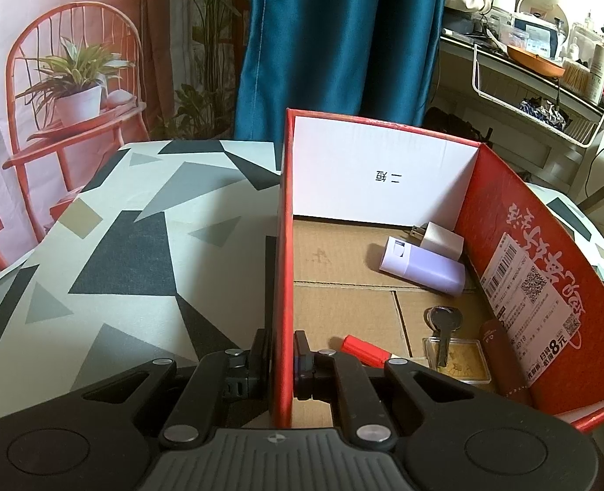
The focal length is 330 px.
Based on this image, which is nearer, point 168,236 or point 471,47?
point 168,236

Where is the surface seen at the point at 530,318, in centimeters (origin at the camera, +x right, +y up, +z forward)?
(20.3, -6.1, 23.2)

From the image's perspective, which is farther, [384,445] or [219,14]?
[219,14]

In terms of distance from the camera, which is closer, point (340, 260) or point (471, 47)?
point (340, 260)

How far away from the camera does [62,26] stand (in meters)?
0.50

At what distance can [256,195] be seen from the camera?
0.41m

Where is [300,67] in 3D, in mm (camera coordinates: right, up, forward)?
(2, 293, 483)

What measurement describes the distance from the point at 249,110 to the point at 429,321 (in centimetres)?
44.6

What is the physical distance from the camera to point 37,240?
697 mm

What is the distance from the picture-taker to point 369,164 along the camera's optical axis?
13.27 inches

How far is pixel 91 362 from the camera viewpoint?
0.691 feet

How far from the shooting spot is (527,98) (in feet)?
2.09

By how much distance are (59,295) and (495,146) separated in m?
1.41

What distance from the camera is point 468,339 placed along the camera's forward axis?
269 millimetres

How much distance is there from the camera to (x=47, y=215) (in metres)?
0.70

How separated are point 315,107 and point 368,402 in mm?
539

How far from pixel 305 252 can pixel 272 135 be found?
1.066 feet
